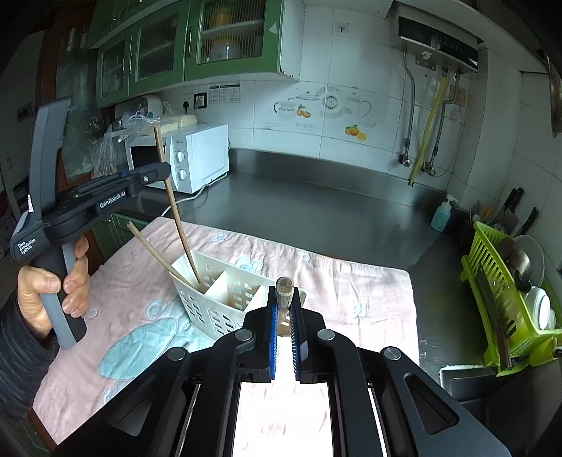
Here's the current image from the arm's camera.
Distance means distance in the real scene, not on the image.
How much is the distance from the spot at pixel (x=124, y=311) to the spot at pixel (x=131, y=119)? Reply in plain English. Answer: I'd say 84 cm.
The spot at pixel (x=202, y=141) is further than the spot at pixel (x=412, y=282) by how much? Reply in plain English. Answer: 26 cm behind.
Which is the far one, the spot at pixel (x=359, y=396) or the spot at pixel (x=131, y=119)? Reply in plain English. Answer: The spot at pixel (x=131, y=119) lies farther out.
which is deeper the spot at pixel (x=337, y=94) or the spot at pixel (x=322, y=301)
Reply in plain English. Answer: That's the spot at pixel (x=337, y=94).
Please tell me the depth of the spot at pixel (x=124, y=311) as seen from the camera. Reply in plain English. Answer: Estimated at 36 cm.
In three-dimensional space, how far apart are the spot at pixel (x=337, y=94) and the spot at pixel (x=412, y=282)? Reply in plain English. Answer: ~79 cm
